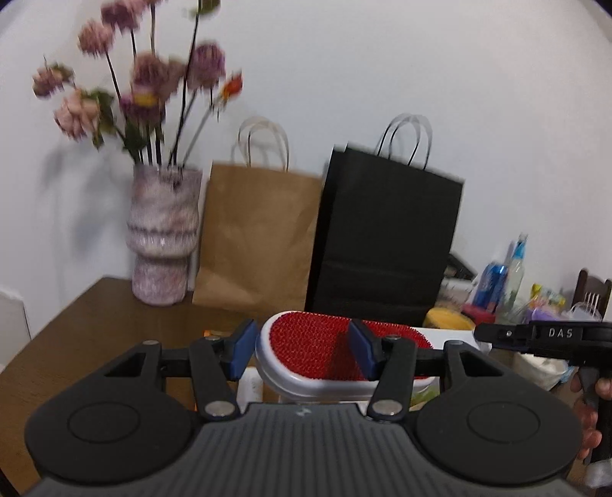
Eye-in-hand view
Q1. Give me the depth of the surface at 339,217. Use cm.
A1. 47.1 cm

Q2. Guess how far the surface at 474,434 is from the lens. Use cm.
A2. 4.4 cm

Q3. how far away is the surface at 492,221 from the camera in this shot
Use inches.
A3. 25.2 in

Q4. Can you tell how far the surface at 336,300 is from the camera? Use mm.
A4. 503 mm

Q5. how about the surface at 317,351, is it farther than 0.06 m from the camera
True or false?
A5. true

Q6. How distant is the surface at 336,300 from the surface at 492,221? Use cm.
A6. 49.4 cm

